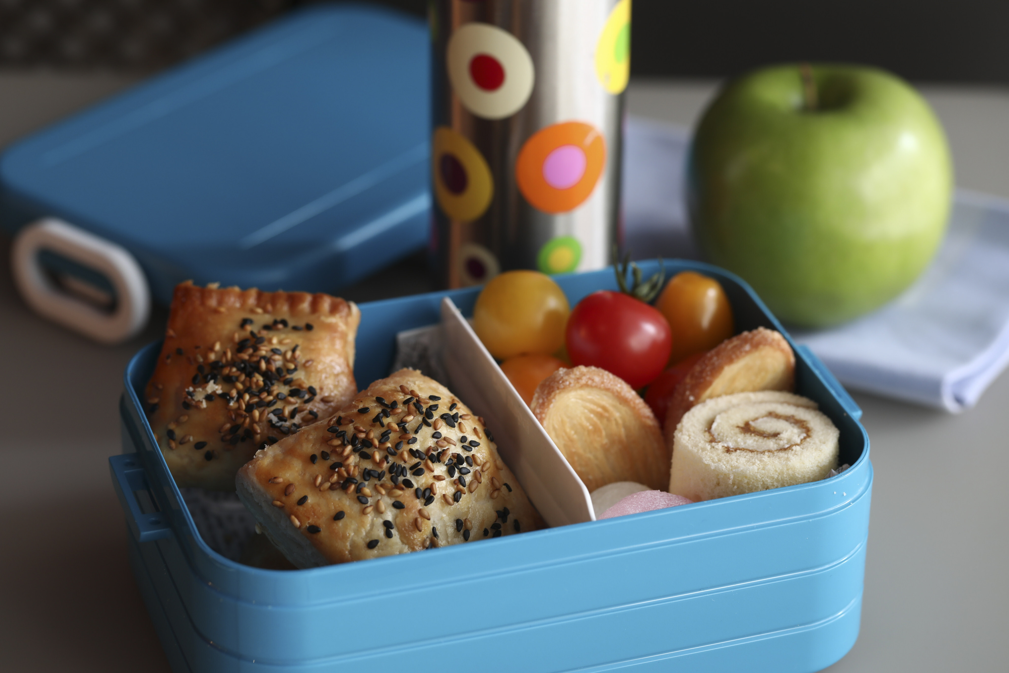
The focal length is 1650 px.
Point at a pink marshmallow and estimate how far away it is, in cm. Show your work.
Location: (645, 504)
Opposite edges: (598, 517), (688, 497)
Apparent span = √((688 - 598)² + (517 - 497)²) = 92 px
True span ≈ 2.2 cm
Distance = focal length · true span / apparent span = 1650 · 2.2 / 92 = 39.5 cm
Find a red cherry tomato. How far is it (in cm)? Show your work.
Location: (619, 337)
Opposite edges: (570, 317), (668, 358)
Apparent span = √((668 - 570)² + (358 - 317)²) = 106 px
True span ≈ 2.8 cm
Distance = focal length · true span / apparent span = 1650 · 2.8 / 106 = 43.6 cm
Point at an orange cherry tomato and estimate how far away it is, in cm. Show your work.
Location: (521, 314)
Opposite edges: (473, 321), (570, 308)
Apparent span = √((570 - 473)² + (321 - 308)²) = 98 px
True span ≈ 2.7 cm
Distance = focal length · true span / apparent span = 1650 · 2.7 / 98 = 45.5 cm
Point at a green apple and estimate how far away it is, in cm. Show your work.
Location: (820, 188)
Opposite edges: (695, 135), (941, 238)
Apparent span = √((941 - 695)² + (238 - 135)²) = 267 px
True span ≈ 8.5 cm
Distance = focal length · true span / apparent span = 1650 · 8.5 / 267 = 52.5 cm
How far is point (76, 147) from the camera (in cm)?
58.0
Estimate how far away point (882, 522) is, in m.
0.468
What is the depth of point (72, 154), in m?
0.577
